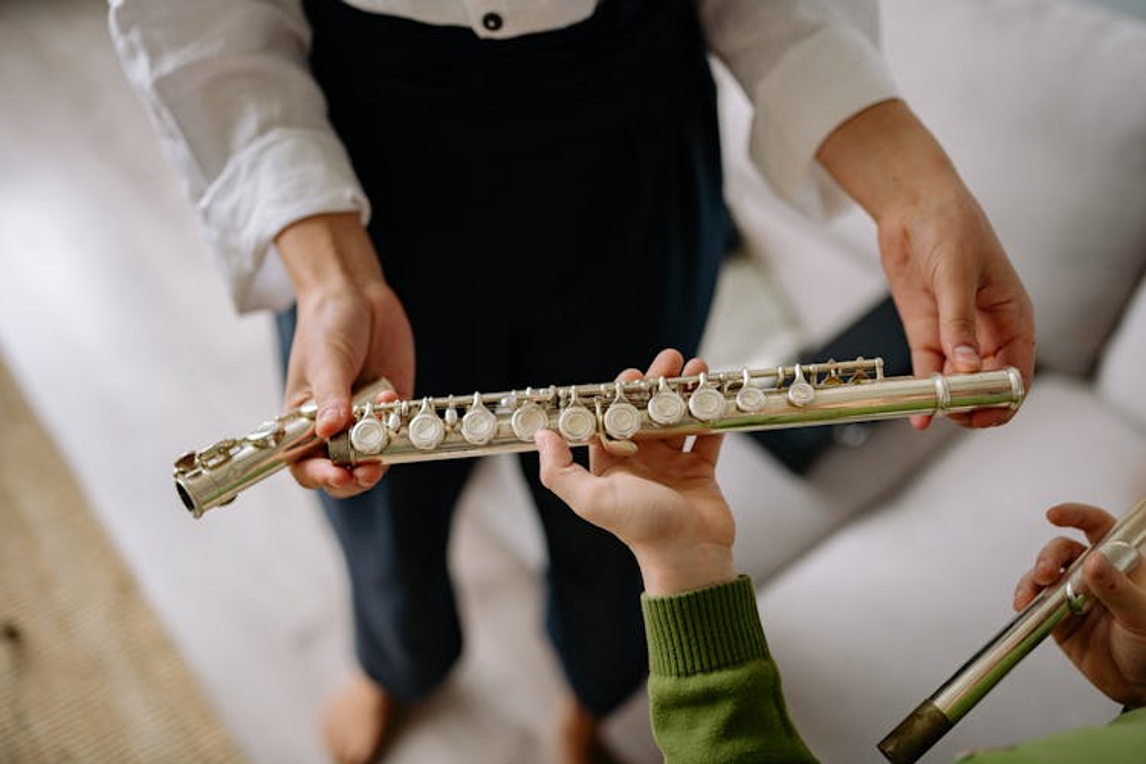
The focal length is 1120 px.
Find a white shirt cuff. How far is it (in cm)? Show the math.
Location: (813, 112)
Edges: (780, 194), (848, 28)
Size in pixels = √((848 - 780)² + (194 - 28)²) = 179 px
Actual size ≈ 11.3 cm
Depth = focal length × actual size / size in pixels = 1120 × 11.3 / 179 = 70.7 cm
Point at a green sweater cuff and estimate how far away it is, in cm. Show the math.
Location: (703, 628)
Edges: (648, 640), (758, 618)
Size in pixels = √((758 - 648)² + (640 - 618)²) = 112 px
Actual size ≈ 5.8 cm
Depth = focal length × actual size / size in pixels = 1120 × 5.8 / 112 = 58.0 cm
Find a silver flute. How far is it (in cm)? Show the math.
Location: (584, 419)
Edges: (181, 456), (1018, 376)
Size in pixels = √((1018 - 181)² + (456 - 376)²) = 841 px
Actual size ≈ 47.1 cm
Depth = focal length × actual size / size in pixels = 1120 × 47.1 / 841 = 62.7 cm
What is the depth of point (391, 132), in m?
0.704
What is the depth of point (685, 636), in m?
0.575
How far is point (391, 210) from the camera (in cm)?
73.1
